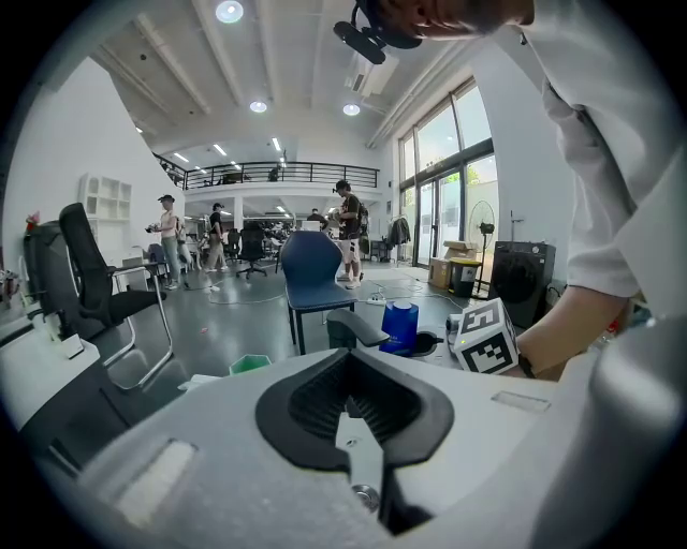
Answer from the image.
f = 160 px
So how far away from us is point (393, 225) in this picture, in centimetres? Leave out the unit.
456.0
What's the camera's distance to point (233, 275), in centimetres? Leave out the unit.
303.2
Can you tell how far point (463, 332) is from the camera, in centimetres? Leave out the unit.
17.6
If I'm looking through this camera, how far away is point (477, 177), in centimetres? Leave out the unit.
234.4
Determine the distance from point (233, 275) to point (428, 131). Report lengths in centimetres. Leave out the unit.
602.4
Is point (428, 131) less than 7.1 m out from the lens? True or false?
true
